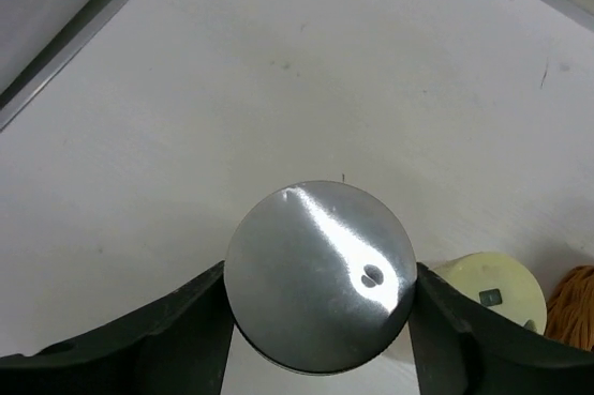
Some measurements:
> Is the shiny grey cap's width bigger than 30 millimetres? Return JSON.
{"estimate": true}
> Hey, which is nearer the camera, the shiny grey cap or the yellow-green-capped bottle? Return JSON.
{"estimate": "shiny grey cap"}
